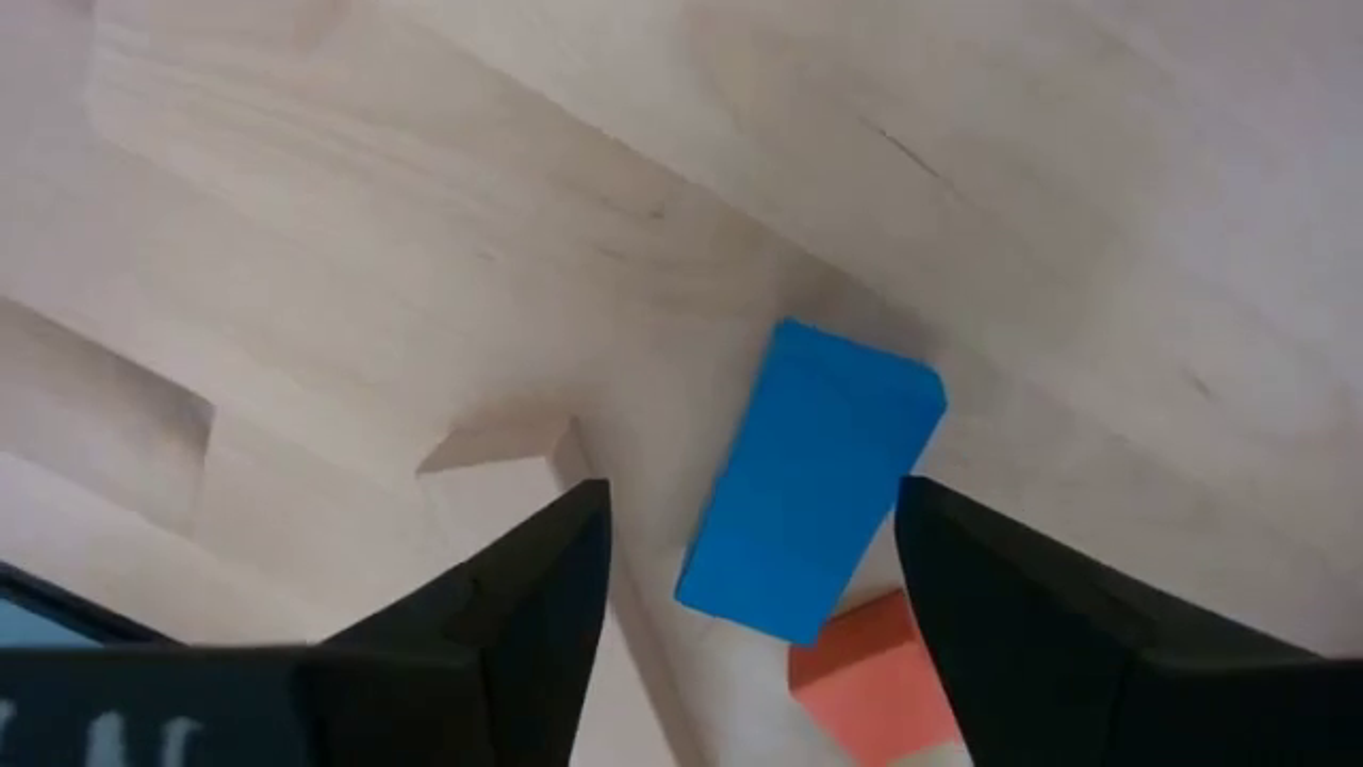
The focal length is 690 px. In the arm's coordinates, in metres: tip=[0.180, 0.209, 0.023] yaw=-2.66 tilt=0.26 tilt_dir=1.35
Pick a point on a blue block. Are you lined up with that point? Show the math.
Blue block: pixel (812, 512)
Where the gripper would land: (753, 468)
Gap right in the image ≈ 0.011 m
Gap up in the image ≈ -0.008 m
Image right, in the arm's axes = (cos(yaw), sin(yaw)) = (cos(-2.66), sin(-2.66)) = (-0.886, -0.463)
Image up, in the arm's axes = (-sin(yaw), cos(yaw)) = (0.463, -0.886)
Move = gap right × image right + gap up × image up = 0.011 × (-0.886, -0.463) + (-0.008) × (0.463, -0.886) = (-0.013, 0.002) m
Goal = tip + move = (0.180, 0.209) + (-0.013, 0.002) = (0.167, 0.211) m
Distance to move = √((-0.013)² + 0.002²) = 0.013 m
Lined up (within 0.02 m)? 0.013 < 0.02, so yes
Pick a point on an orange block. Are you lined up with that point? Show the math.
Orange block: pixel (874, 672)
Where the gripper would land: (753, 468)
Gap right in the image ≈ 0.027 m
Gap up in the image ≈ -0.050 m
Image right, in the arm's axes = (cos(yaw), sin(yaw)) = (cos(-2.66), sin(-2.66)) = (-0.886, -0.463)
Image up, in the arm's axes = (-sin(yaw), cos(yaw)) = (0.463, -0.886)
Move = gap right × image right + gap up × image up = 0.027 × (-0.886, -0.463) + (-0.050) × (0.463, -0.886) = (-0.047, 0.032) m
Goal = tip + move = (0.180, 0.209) + (-0.047, 0.032) = (0.133, 0.241) m
Distance to move = √((-0.047)² + 0.032²) = 0.057 m
Lined up (within 0.02 m)? 0.057 ≥ 0.02, so no
